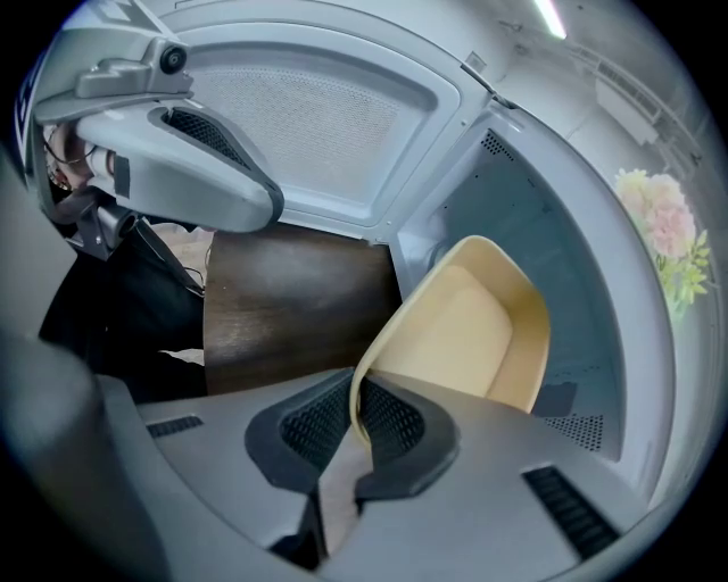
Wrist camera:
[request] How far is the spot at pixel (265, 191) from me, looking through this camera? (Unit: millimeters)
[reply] 63 mm
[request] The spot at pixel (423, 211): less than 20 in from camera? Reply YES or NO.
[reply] YES
